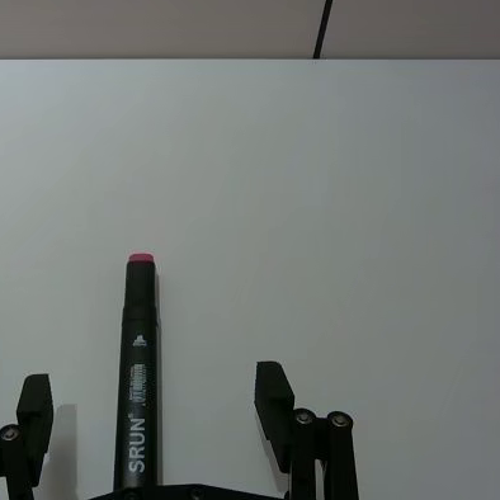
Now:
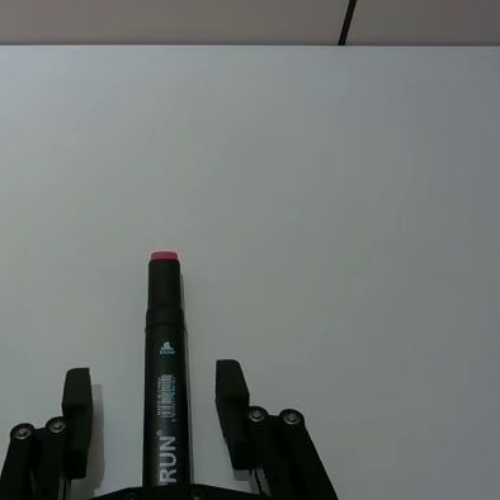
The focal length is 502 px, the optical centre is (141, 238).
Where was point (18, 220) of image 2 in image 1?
[8, 225]
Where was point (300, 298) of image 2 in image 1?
[265, 297]
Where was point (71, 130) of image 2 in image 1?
[59, 139]
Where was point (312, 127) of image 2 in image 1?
[285, 137]
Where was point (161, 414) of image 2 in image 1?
[133, 399]
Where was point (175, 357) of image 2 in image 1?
[147, 349]
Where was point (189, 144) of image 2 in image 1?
[169, 152]
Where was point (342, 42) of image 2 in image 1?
[316, 55]
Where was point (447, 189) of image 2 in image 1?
[407, 195]
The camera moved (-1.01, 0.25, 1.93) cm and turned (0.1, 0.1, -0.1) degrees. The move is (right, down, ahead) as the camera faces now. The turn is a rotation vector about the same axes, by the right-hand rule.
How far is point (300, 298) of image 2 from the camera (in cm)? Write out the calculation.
In image 1: (265, 297)
Lens distortion: small
Corrected for the turn = (265, 297) rotated by (-0.1, -0.1, 0.1) degrees = (264, 298)
Parallax in x = 264 - 300 = -36 px
Pixels from centre = 264 - 141 = 123 px
Depth = (focal length × move right - pixels from centre × move ahead) / parallax = (502 × (-1.01) - 123 × 1.93) / (-36) = (-507.02 - 237.39) / (-36) = -744.41 / (-36) = 20.7 cm
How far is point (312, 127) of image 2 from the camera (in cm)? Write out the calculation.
In image 1: (285, 137)
Lens distortion: small
Corrected for the turn = (285, 137) rotated by (-0.1, -0.1, 0.1) degrees = (284, 138)
Parallax in x = 284 - 312 = -28 px
Pixels from centre = 284 - 141 = 143 px
Depth = (focal length × move right - pixels from centre × move ahead) / parallax = (502 × (-1.01) - 143 × 1.93) / (-28) = (-507.02 - 275.99) / (-28) = -783.01 / (-28) = 28.0 cm
